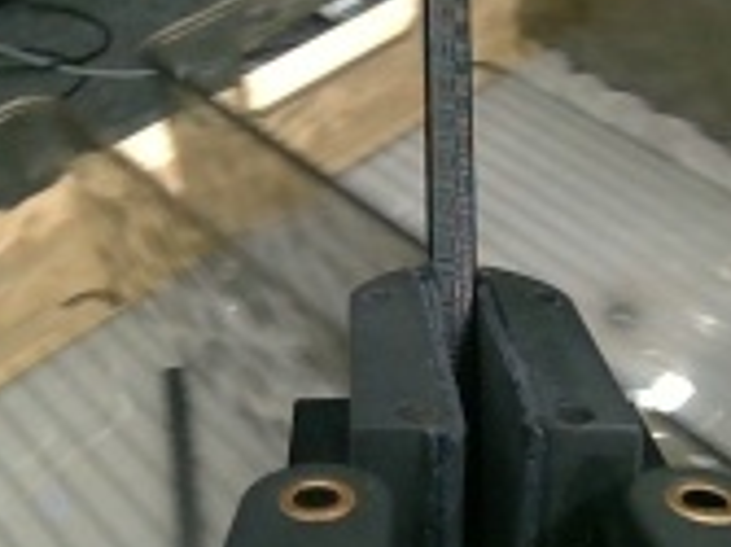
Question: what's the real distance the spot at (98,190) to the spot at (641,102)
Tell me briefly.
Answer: ~20.1 cm

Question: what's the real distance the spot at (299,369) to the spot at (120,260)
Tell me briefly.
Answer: ~9.2 cm

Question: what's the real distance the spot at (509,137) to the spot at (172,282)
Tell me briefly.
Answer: ~15.3 cm

